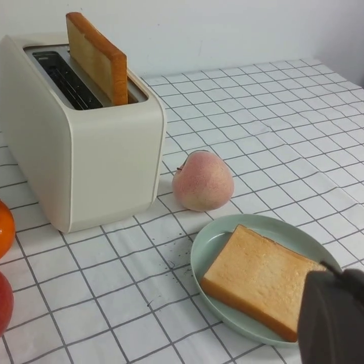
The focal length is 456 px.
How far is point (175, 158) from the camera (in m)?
0.703
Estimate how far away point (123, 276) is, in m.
0.509
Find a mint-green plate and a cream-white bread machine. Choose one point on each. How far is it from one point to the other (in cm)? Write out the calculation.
Mint-green plate: at (209, 238), depth ~ 57.5 cm
Cream-white bread machine: at (83, 151), depth ~ 45.2 cm
Gap in the image plane ~ 17.2 cm
Depth gap = 57.5 - 45.2 = 12.3 cm
Total distance = sqrt(gap in the image plane**2 + depth gap**2) = sqrt(17.2**2 + 12.3**2) = 21.1 cm
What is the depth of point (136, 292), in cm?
49.4
